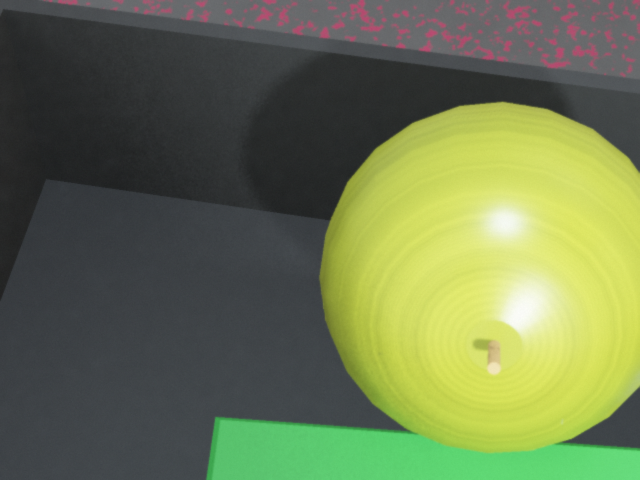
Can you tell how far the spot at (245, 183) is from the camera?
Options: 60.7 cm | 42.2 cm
42.2 cm
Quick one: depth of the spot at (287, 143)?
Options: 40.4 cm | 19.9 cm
40.4 cm
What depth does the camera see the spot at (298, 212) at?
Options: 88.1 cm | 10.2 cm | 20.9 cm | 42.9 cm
42.9 cm
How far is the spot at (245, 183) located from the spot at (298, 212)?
1.9 cm
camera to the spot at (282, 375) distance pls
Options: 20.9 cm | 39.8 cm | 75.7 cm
39.8 cm
